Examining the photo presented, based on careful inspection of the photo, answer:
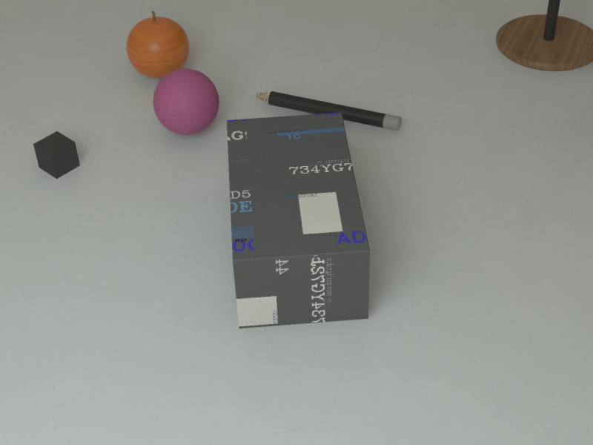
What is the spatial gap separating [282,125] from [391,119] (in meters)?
0.136

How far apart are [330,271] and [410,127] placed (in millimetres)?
255

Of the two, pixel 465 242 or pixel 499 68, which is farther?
pixel 499 68

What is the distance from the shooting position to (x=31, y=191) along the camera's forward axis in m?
0.815

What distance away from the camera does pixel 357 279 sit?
0.666 m

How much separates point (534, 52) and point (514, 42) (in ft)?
0.082

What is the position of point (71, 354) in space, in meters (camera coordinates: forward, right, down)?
(0.675, -0.155, 0.091)

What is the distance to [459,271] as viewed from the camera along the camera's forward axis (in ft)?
2.385

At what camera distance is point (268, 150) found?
739 mm

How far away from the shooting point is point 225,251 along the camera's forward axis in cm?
75.2

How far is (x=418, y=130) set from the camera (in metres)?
0.868

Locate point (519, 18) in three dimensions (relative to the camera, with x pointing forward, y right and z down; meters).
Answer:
(0.999, 0.227, -0.208)

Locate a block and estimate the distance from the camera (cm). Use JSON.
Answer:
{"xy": [56, 154], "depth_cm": 81.6}

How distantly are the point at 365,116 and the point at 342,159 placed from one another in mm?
150

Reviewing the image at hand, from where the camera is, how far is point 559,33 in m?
0.974

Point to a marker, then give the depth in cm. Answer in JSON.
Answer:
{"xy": [330, 107], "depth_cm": 87.8}

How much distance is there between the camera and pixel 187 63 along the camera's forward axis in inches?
38.01

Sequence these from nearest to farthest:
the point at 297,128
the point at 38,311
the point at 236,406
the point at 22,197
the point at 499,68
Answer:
the point at 236,406
the point at 38,311
the point at 297,128
the point at 22,197
the point at 499,68
